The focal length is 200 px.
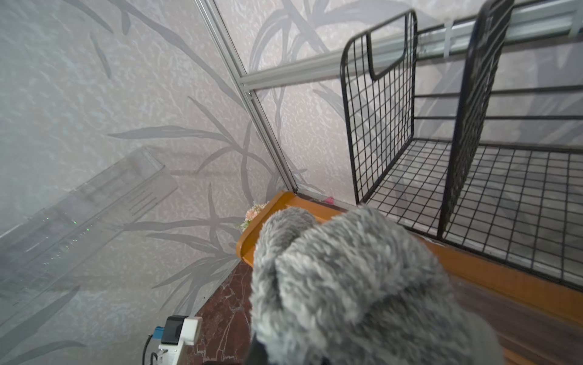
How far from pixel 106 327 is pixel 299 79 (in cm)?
71.5

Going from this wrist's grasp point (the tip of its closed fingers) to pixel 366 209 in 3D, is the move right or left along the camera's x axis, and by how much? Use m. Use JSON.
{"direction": "right", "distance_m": 0.028}

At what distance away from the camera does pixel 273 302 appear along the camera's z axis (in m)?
0.061

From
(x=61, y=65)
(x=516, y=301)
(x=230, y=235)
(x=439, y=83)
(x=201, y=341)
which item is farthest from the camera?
(x=230, y=235)

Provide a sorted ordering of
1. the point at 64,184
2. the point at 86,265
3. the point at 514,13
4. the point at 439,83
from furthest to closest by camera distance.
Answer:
the point at 86,265 → the point at 64,184 → the point at 439,83 → the point at 514,13

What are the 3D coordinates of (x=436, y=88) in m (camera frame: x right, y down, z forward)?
(0.212, -0.125, 0.287)

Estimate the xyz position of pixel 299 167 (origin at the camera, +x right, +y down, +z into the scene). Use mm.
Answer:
(48, -52, 705)

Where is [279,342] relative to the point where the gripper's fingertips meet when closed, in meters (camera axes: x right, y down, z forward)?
(-0.002, -0.011, -0.040)

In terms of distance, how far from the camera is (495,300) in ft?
0.465

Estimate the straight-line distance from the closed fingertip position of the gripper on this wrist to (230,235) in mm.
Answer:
624

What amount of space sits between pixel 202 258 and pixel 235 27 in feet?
1.954

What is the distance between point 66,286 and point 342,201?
0.708 metres

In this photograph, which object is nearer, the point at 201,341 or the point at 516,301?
the point at 516,301

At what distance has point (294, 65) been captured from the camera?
1.420 feet

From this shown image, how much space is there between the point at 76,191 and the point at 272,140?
0.489 m

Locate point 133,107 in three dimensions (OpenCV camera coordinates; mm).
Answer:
(-333, -155, 448)

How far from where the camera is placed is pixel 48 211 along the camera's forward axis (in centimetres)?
39.3

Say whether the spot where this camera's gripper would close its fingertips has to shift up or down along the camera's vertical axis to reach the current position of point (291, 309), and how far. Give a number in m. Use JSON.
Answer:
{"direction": "up", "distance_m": 0.018}

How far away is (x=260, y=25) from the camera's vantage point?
44.2 centimetres

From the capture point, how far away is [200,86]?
1.727 ft

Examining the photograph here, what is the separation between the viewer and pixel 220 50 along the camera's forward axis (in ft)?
1.759

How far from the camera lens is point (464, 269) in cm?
16.0

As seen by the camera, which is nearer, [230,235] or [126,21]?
[126,21]

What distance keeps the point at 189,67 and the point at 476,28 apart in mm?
552

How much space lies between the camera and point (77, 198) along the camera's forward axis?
41.8 cm

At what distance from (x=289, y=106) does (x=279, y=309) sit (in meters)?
0.534
